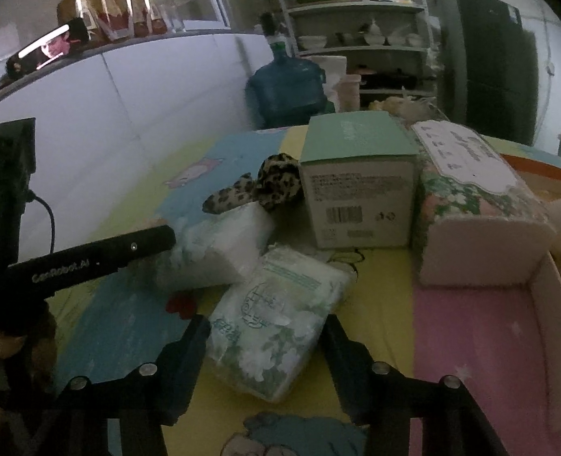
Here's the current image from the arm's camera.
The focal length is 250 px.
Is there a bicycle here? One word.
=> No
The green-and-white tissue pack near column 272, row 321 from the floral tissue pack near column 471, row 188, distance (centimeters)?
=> 11.7 cm
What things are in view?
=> Boxes, plastic packs, leopard-print cloth, water jug, shelves
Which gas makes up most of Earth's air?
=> Nitrogen
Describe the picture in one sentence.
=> Black gripper fingers reach around a shiny plastic-wrapped pack on a colorful table, with boxes, a patterned cloth and a blue water jug behind it.
